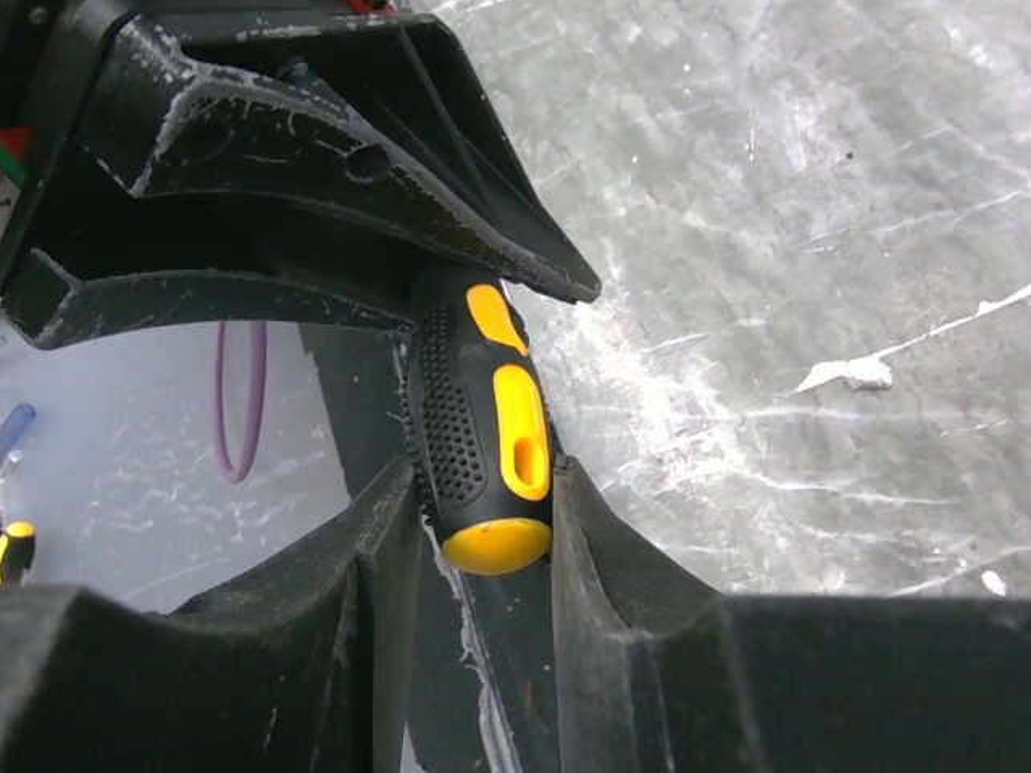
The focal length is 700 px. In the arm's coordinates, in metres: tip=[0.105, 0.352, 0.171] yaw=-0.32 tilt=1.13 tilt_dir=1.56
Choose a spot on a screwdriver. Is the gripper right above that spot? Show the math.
Screwdriver: at (475, 401)
Spot straight below the gripper: (712, 485)
Error right in the picture ≈ 0.007 m (as if seen from straight overhead; perspective puts the point's pixel left of the landing spot)
Error up in the picture ≈ 0.013 m
Picture right, in the arm's axes = (cos(yaw), sin(yaw)) = (cos(-0.32), sin(-0.32)) = (0.949, -0.315)
Picture up, in the arm's axes = (-sin(yaw), cos(yaw)) = (0.315, 0.949)
Move = error right * picture right + error up * picture up = 0.007 * (0.949, -0.315) + 0.013 * (0.315, 0.949) = (0.011, 0.010) m
New position = tip + move = (0.105, 0.352) + (0.011, 0.010) = (0.116, 0.362) m
Length of the move = sqrt(0.011^2 + 0.010^2) = 0.015 m
Lined up (within 0.02 m)? 0.015 < 0.02, so yes
